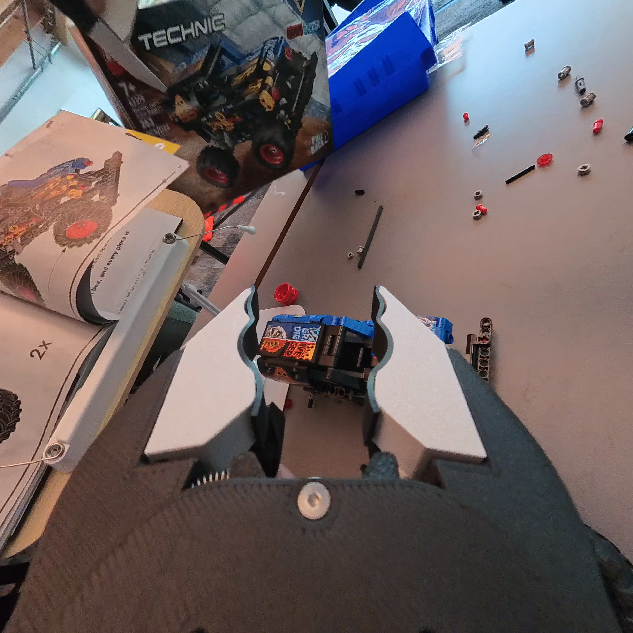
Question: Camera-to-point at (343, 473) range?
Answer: about 0.24 metres

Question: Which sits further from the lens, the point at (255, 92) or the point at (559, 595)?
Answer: the point at (255, 92)

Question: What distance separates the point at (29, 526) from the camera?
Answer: about 0.18 metres

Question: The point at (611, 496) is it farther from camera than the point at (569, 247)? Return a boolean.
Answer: false

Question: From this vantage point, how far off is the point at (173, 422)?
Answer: about 0.07 metres

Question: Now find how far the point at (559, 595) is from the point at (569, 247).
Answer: about 0.24 metres

